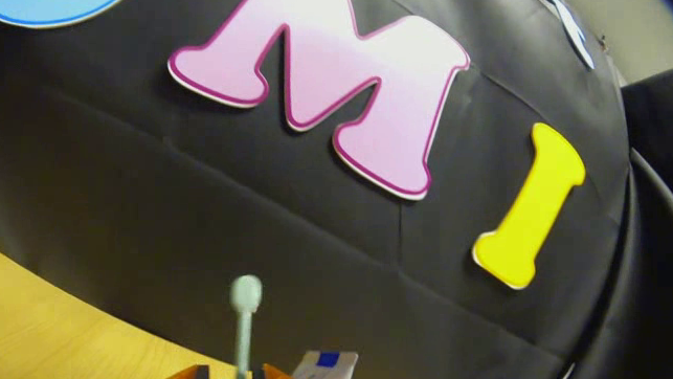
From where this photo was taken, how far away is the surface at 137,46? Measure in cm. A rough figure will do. 31 centimetres
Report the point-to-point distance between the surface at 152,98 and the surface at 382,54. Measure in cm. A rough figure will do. 30 centimetres
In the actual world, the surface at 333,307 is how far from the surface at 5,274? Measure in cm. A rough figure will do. 44 centimetres
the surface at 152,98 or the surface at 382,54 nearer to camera the surface at 152,98
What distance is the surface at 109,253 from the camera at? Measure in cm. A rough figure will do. 32 centimetres
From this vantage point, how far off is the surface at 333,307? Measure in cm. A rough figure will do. 41 centimetres
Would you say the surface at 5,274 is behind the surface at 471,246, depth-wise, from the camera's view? no
